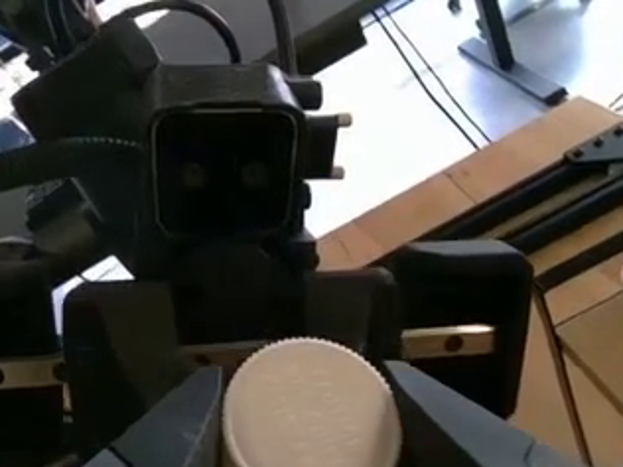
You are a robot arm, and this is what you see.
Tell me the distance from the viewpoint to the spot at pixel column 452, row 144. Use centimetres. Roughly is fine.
approximately 242 centimetres
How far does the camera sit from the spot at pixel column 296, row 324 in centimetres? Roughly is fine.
approximately 18 centimetres
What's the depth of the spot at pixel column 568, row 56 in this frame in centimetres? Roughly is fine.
approximately 251 centimetres
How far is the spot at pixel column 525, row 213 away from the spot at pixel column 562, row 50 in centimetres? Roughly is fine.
approximately 220 centimetres
